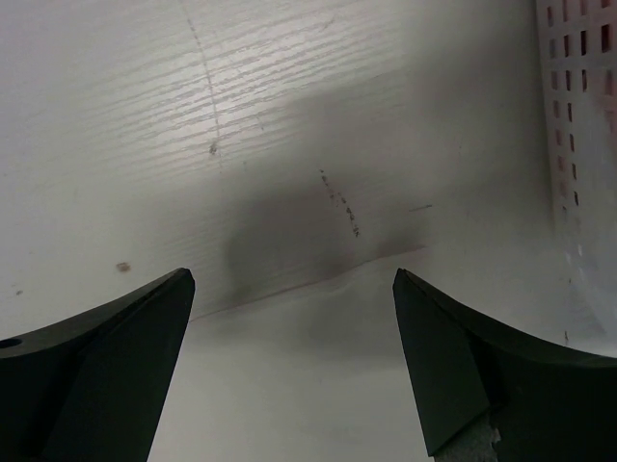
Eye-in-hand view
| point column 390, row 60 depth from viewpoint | 0.152 m |
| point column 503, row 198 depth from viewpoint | 0.171 m |
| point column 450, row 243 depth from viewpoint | 0.178 m |
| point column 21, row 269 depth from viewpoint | 0.180 m |
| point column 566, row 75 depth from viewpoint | 0.130 m |
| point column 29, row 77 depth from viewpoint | 0.153 m |
